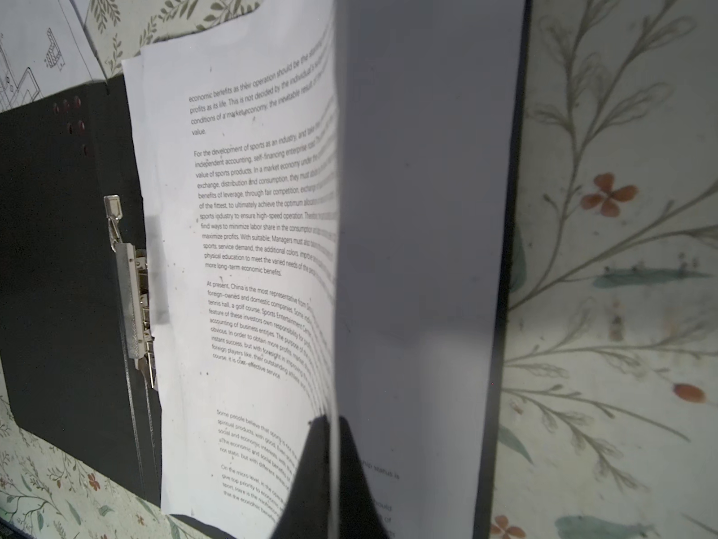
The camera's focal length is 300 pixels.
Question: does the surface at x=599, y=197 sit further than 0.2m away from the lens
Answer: no

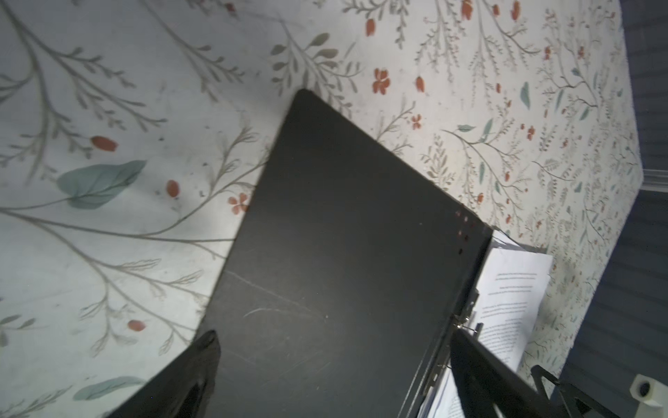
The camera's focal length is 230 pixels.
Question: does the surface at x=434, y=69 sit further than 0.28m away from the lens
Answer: no

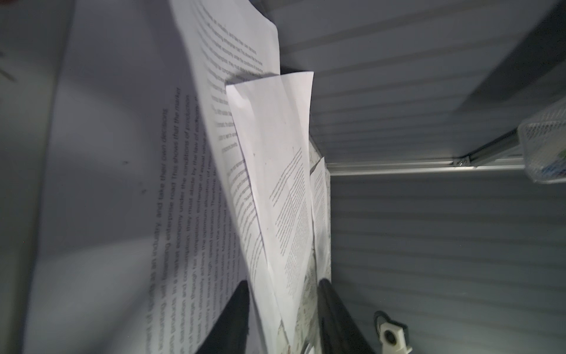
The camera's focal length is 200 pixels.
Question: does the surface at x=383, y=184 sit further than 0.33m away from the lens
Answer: yes

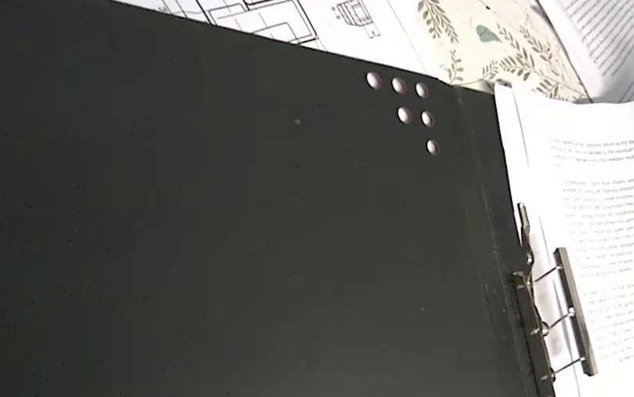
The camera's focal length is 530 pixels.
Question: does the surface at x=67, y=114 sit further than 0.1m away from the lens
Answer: yes

